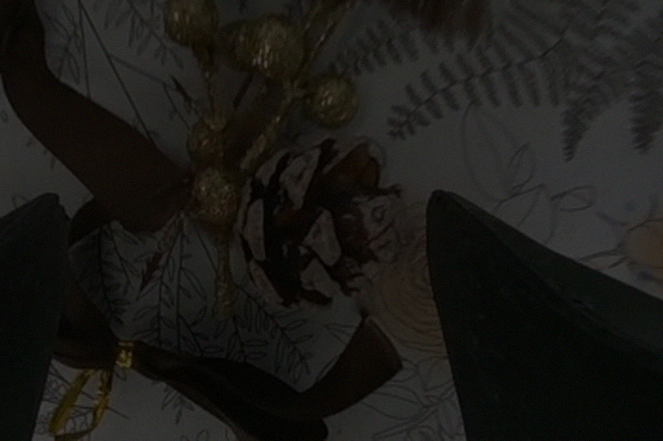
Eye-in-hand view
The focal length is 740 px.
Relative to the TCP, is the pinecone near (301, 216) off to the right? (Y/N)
Y
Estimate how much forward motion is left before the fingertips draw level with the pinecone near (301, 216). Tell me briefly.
Close to 10 mm.
